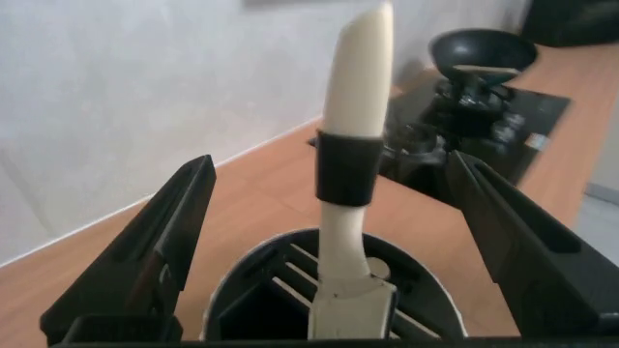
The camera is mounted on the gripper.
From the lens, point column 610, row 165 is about 1484 mm away.
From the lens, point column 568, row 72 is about 1118 mm away.
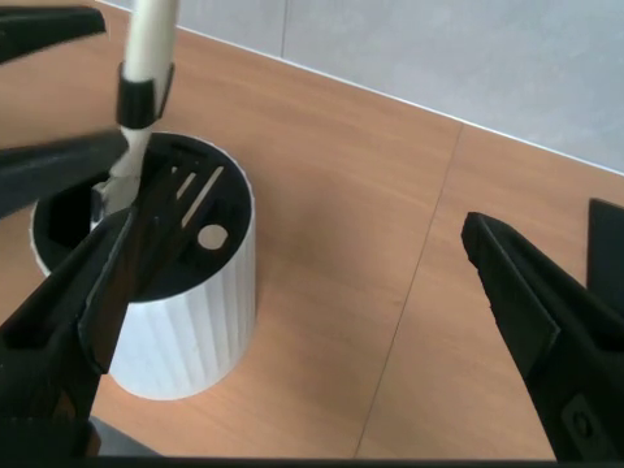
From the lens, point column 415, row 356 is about 461 mm away.
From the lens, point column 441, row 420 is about 423 mm away.
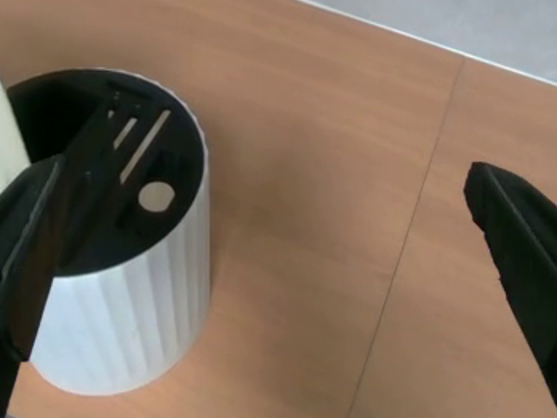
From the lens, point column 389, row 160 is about 593 mm away.
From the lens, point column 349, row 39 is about 660 mm away.
